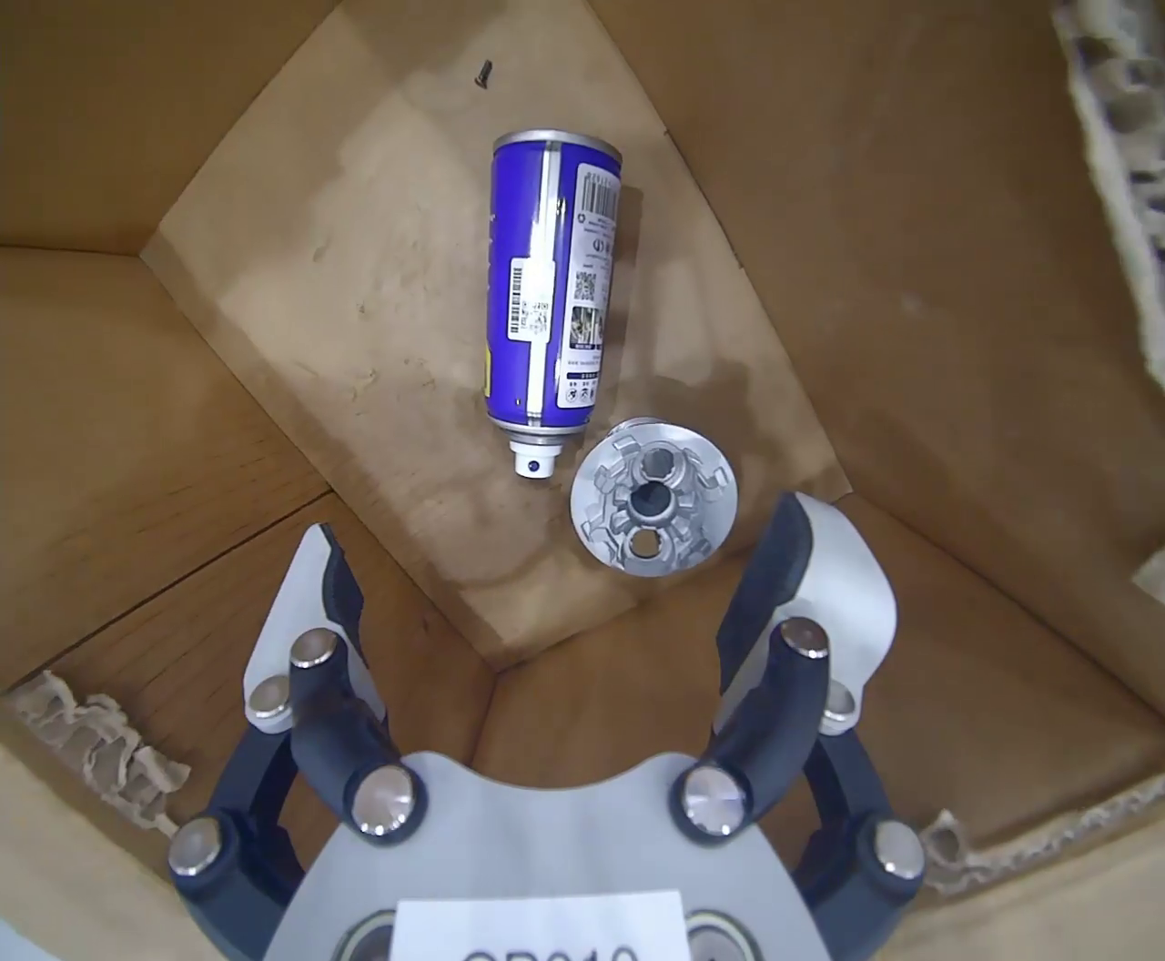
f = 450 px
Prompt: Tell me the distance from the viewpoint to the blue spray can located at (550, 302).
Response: Maybe 15.1 centimeters.

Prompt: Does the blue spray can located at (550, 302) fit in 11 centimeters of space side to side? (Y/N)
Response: Y

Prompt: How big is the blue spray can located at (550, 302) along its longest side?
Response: Maybe 12.1 centimeters.

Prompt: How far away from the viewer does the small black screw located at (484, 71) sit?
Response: Approximately 16.1 centimeters.

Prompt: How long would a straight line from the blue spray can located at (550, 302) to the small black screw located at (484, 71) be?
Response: Estimated: 9.9 centimeters.

